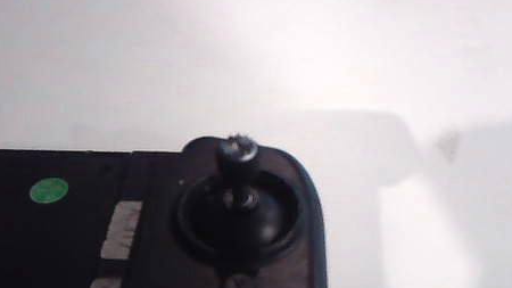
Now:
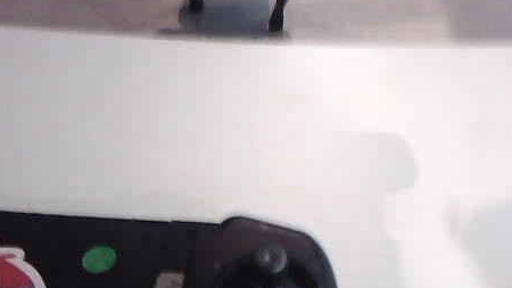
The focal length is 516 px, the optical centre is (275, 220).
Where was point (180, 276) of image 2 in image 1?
[140, 203]
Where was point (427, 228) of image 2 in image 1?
[421, 155]
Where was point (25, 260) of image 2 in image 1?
out of view
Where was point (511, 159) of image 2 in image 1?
[509, 83]
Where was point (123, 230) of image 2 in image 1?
[77, 159]
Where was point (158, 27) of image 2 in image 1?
hidden
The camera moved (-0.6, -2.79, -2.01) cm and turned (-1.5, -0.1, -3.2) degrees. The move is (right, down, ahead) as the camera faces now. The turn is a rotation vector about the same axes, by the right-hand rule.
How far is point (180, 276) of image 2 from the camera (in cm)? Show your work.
Same point in image 1: (140, 203)
Lens distortion: small
With the camera's turn undone = (140, 203) rotated by (1.5, 0.1, 3.2) degrees = (142, 182)
Disparity in y = 182 - 276 = -94 px
Pixels from centre = 182 - 220 = -38 px
Depth = (focal length * move down - pixels from centre * move ahead) / disparity = (516 * (-2.79) - (-38) * (-2.01)) / (-94) = (-1439.64 - 76.38) / (-94) = -1516.02 / (-94) = 16.1 cm
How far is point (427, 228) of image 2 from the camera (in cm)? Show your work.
Same point in image 1: (421, 155)
Lens distortion: small
With the camera's turn undone = (421, 155) rotated by (1.5, 0.1, 3.2) degrees = (426, 150)
Disparity in y = 150 - 228 = -78 px
Pixels from centre = 150 - 220 = -70 px
Depth = (focal length * move down - pixels from centre * move ahead) / disparity = (516 * (-2.79) - (-70) * (-2.01)) / (-78) = (-1439.64 - 140.7) / (-78) = -1580.34 / (-78) = 20.3 cm
